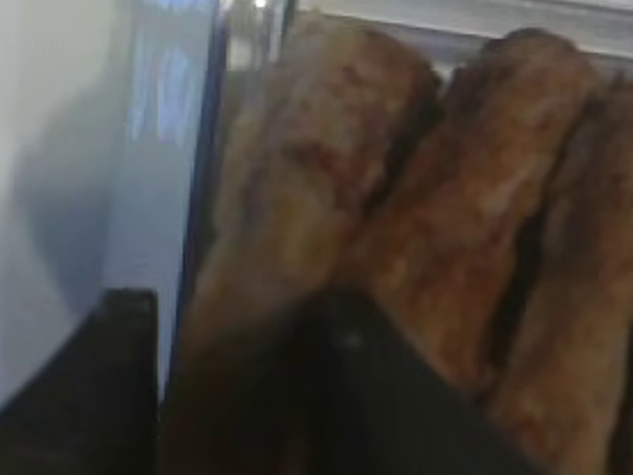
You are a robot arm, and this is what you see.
* **depth to the spot at (x=60, y=400):** 9.1 cm
* **excess range of the spot at (x=145, y=236) relative to the spot at (x=481, y=291):** 4.1 cm
* **the spot at (x=362, y=473) depth from viewpoint:** 8.9 cm
* **est. distance the spot at (x=302, y=62) to the spot at (x=481, y=291):** 3.5 cm
* **depth of the spot at (x=593, y=92):** 15.2 cm
